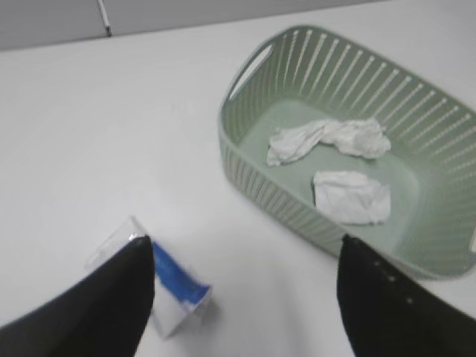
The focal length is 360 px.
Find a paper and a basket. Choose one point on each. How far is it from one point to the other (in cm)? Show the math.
Paper: at (349, 197), depth ≈ 33.9 cm
Basket: at (308, 74), depth ≈ 33.2 cm
Offset in the image plane ≈ 11.9 cm
Depth offset = 33.9 - 33.2 = 0.7 cm
Total distance = √(offset in the image plane² + depth offset²) = √(11.9² + 0.7²) = 11.9 cm
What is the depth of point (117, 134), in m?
0.349
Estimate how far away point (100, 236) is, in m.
0.309
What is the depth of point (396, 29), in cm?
45.9
